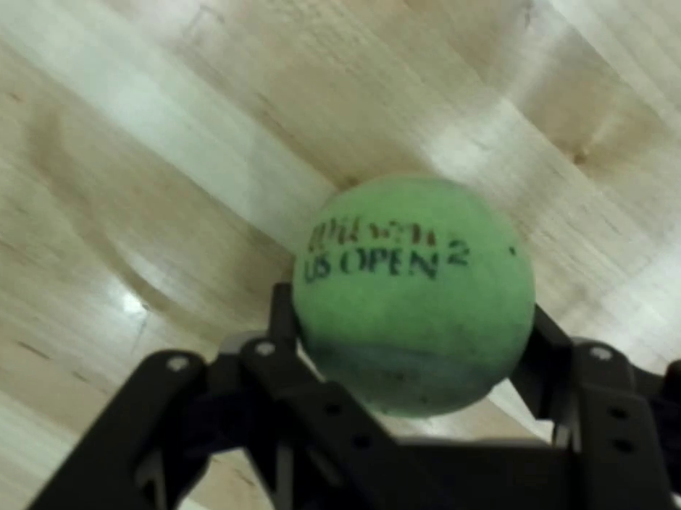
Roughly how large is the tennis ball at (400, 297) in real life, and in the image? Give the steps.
Actual size ≈ 5.8 cm
Edges: (292, 297), (535, 297)
Size in the image = 535 − 292 = 243 px
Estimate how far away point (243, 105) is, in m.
0.160
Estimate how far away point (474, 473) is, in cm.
8.7
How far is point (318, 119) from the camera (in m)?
0.162
